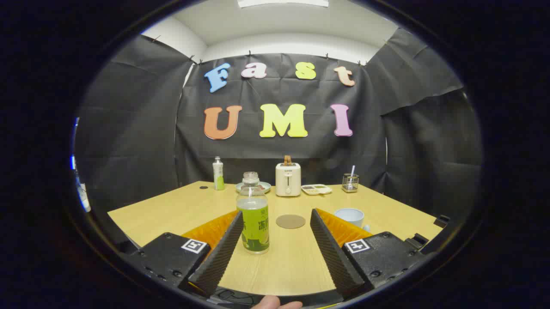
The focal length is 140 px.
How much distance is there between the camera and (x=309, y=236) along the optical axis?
0.29 metres

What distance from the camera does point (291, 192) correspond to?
2.141 feet

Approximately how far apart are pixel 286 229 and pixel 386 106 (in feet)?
4.05

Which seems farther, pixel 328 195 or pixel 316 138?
pixel 316 138

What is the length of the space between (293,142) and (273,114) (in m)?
0.26

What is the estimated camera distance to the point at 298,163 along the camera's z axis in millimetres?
912

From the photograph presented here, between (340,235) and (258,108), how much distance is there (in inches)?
37.48

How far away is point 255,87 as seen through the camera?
2.908 feet

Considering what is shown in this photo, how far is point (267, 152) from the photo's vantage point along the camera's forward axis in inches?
35.70

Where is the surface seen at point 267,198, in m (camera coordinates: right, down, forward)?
(-0.053, 0.224, 0.637)

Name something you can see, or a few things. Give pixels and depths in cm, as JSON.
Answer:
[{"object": "wooden table", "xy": [180, 210], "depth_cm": 37.9}, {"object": "pale blue cup", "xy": [350, 215], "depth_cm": 28.6}, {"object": "round brown coaster", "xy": [290, 221], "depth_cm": 38.3}, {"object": "bottle", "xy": [254, 214], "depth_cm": 21.8}]

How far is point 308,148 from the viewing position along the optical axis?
0.91m

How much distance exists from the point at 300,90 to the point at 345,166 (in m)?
0.72

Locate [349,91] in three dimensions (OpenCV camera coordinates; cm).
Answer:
(57.3, -62.1, 89.6)

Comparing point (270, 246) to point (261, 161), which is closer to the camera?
point (270, 246)

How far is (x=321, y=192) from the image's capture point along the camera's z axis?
0.67 m

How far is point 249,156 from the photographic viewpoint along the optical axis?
904mm

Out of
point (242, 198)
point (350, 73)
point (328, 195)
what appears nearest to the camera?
point (242, 198)
